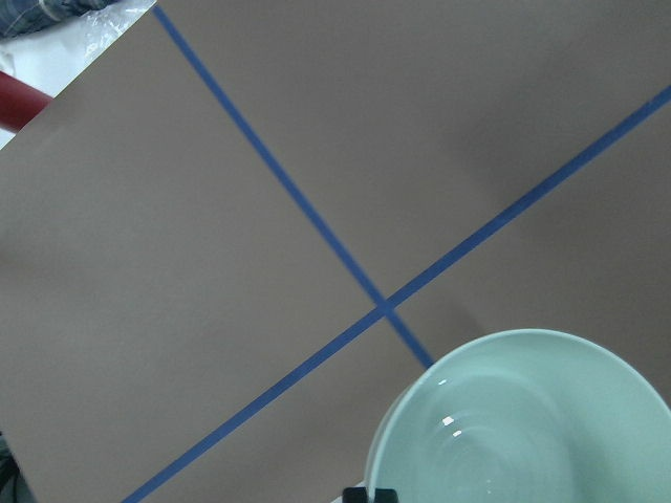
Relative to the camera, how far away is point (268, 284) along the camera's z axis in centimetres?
44.3

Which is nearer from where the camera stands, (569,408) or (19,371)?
(569,408)

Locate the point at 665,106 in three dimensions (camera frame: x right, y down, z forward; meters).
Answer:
(0.255, -0.115, 0.376)

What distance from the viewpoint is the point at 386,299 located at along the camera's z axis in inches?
16.33

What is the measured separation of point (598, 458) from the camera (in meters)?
0.214

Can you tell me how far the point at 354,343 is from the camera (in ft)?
1.369

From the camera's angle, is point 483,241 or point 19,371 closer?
point 483,241

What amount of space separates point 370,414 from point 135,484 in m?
0.235

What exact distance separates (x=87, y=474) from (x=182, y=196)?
11.17 inches

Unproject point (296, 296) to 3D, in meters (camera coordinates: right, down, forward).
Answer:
(-0.036, 0.037, 0.436)

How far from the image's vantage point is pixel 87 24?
2.104ft

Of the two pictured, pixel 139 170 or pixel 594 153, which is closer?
pixel 594 153

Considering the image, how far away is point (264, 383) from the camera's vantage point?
434 mm

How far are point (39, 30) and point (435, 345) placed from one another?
0.689m

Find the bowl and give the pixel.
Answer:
(524, 418)

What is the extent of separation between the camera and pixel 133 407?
1.523 feet

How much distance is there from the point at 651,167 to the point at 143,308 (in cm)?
45.8

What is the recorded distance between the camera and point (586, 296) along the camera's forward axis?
37.5 cm
